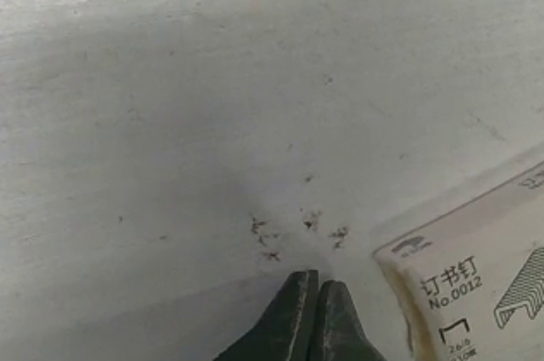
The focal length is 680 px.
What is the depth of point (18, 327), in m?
0.133
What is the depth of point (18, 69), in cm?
12.2
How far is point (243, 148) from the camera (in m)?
0.140
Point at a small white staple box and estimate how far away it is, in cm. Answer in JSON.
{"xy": [519, 255], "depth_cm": 14.7}
